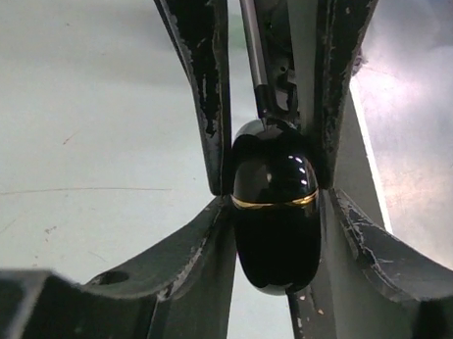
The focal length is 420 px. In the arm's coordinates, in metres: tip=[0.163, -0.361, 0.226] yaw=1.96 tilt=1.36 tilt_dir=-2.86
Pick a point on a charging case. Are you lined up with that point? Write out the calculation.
Charging case: pixel (275, 242)
Where the gripper would land, going straight down: (283, 198)
Error right in the picture: about -0.017 m
Error up in the picture: about -0.024 m
Picture right, in the arm's axes = (cos(yaw), sin(yaw)) = (cos(1.96), sin(1.96)) = (-0.379, 0.925)
Picture up, in the arm's axes = (-sin(yaw), cos(yaw)) = (-0.925, -0.379)
Move = error right * picture right + error up * picture up = -0.017 * (-0.379, 0.925) + (-0.024) * (-0.925, -0.379) = (0.029, -0.007) m
New position = tip + move = (0.163, -0.361) + (0.029, -0.007) = (0.192, -0.368) m
Distance to move = sqrt(0.029^2 + (-0.007)^2) = 0.030 m
Lined up (within 0.02 m)? 0.030 >= 0.02, so no
